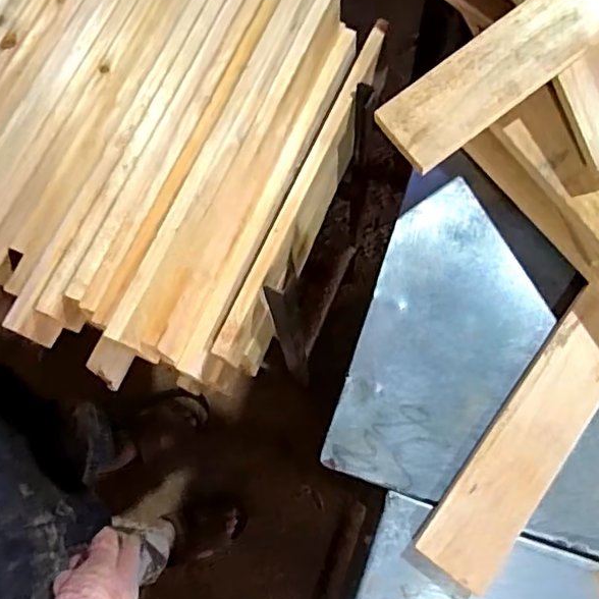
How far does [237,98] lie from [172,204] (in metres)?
0.149

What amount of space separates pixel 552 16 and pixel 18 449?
0.787 m

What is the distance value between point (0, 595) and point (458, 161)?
2.199 ft

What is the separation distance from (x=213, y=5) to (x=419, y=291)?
0.419 metres

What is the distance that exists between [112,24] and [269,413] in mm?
809

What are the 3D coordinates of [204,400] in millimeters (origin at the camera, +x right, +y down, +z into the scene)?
(-213, 232, 1313)

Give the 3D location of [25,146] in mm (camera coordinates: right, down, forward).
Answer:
(-297, -166, 656)

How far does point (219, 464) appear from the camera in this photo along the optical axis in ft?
4.186

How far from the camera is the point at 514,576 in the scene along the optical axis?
0.568 m

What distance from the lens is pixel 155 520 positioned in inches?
46.29

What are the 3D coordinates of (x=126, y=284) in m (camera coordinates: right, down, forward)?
(-0.174, -0.014, 0.600)

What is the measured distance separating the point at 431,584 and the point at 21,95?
68.8 cm

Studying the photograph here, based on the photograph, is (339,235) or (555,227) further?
(339,235)

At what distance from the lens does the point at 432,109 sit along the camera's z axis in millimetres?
581

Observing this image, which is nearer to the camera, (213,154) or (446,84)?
(446,84)

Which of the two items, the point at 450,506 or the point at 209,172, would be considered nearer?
the point at 450,506

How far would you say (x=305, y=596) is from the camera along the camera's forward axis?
114.6 cm

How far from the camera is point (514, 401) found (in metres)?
0.593

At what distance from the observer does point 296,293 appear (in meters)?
1.419

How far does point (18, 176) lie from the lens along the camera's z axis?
0.649 metres

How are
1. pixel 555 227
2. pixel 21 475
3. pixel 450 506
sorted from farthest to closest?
pixel 21 475, pixel 555 227, pixel 450 506

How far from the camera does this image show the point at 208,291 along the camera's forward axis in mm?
666

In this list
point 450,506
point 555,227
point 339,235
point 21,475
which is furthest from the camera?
point 339,235
